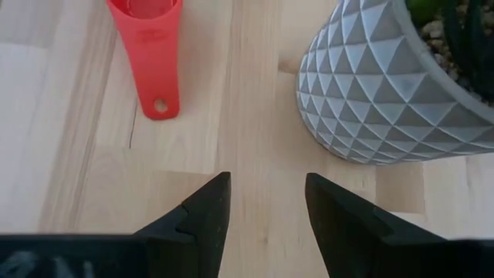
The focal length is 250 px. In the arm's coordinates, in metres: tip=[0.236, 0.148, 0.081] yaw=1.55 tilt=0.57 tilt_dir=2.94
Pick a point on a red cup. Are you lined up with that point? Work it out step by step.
Red cup: pixel (148, 46)
Going straight down, the gripper lands at: (246, 186)
Gap right in the image ≈ -0.075 m
Gap up in the image ≈ 0.098 m
Image right, in the arm's axes = (cos(yaw), sin(yaw)) = (cos(1.55), sin(1.55)) = (0.021, 1.000)
Image up, in the arm's axes = (-sin(yaw), cos(yaw)) = (-1.000, 0.021)
Move = gap right × image right + gap up × image up = -0.075 × (0.021, 1.000) + 0.098 × (-1.000, 0.021) = (-0.100, -0.073) m
New position = tip + move = (0.236, 0.148) + (-0.100, -0.073) = (0.136, 0.075) m
Distance to move = √((-0.100)² + (-0.073)²) = 0.124 m
Lined up (within 0.02 m)? 0.124 ≥ 0.02, so no
